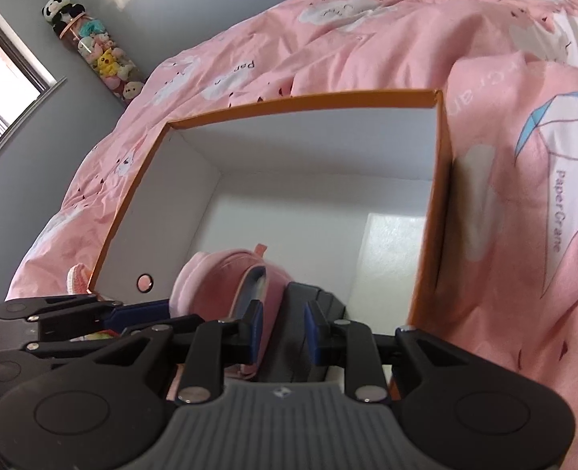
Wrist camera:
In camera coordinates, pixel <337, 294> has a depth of 260 millimeters.
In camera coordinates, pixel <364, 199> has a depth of 290 millimeters.
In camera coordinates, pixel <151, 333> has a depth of 82 millimeters.
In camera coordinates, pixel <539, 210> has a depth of 134 millimeters.
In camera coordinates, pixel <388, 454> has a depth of 39 millimeters.
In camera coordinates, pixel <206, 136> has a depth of 324 millimeters.
